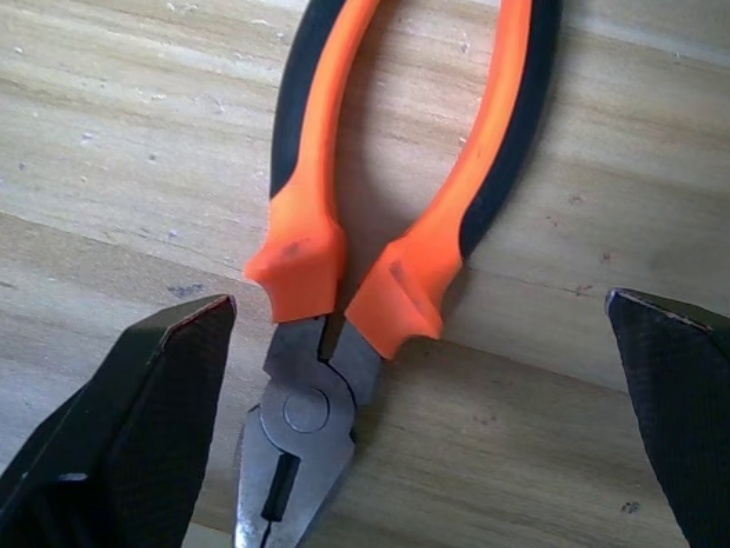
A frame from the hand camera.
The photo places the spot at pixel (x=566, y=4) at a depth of 12.6 cm.
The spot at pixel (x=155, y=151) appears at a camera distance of 13.1 cm.
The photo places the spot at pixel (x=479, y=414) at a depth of 12.5 cm.
